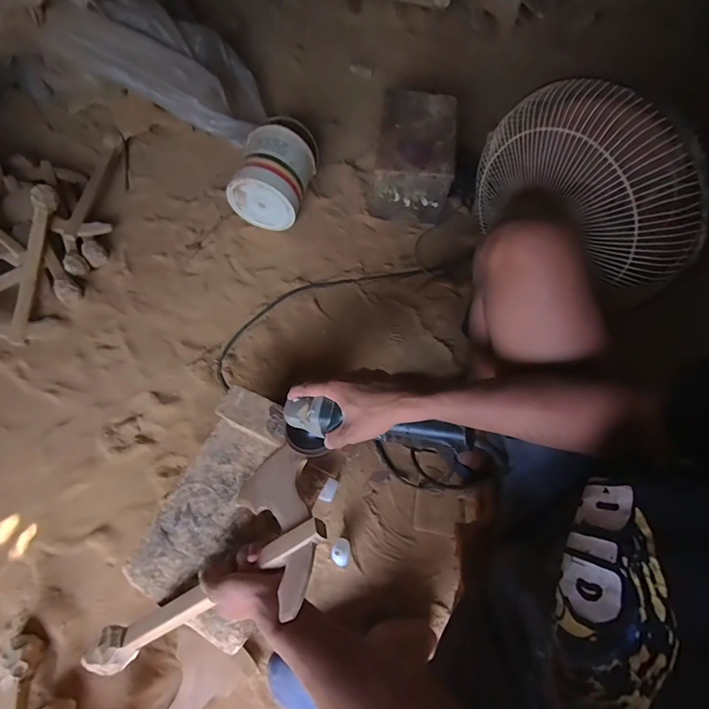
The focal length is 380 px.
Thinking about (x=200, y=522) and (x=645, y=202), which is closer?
(x=645, y=202)

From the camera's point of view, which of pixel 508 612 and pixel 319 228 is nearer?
pixel 508 612

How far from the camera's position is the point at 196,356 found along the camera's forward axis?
0.855 metres

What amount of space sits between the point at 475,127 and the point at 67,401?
1.489m

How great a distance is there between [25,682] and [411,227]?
1185 millimetres

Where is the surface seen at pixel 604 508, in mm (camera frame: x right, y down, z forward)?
(201, 124, 302)

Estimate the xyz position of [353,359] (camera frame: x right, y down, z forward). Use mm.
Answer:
(-2, 12, 889)

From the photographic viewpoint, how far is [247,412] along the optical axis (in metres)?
0.641

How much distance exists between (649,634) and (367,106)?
4.419ft

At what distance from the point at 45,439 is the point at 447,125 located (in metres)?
1.159

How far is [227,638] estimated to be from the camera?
0.512 metres

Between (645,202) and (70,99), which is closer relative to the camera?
(645,202)

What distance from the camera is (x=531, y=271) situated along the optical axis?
15.91 inches

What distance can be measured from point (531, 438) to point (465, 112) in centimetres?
142.1

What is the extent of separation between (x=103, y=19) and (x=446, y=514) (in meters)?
1.322

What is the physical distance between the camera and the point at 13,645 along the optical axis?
0.586 m

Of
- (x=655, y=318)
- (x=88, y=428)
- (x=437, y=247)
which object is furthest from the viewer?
(x=437, y=247)

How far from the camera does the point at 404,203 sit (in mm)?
996

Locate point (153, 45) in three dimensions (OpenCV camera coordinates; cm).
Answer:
(-49.8, -76.3, 92.8)

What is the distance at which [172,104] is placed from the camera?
98.3 centimetres

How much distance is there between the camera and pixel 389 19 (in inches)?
48.42

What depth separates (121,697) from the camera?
1.986ft

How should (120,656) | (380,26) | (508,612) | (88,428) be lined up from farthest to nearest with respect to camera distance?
1. (380,26)
2. (88,428)
3. (120,656)
4. (508,612)
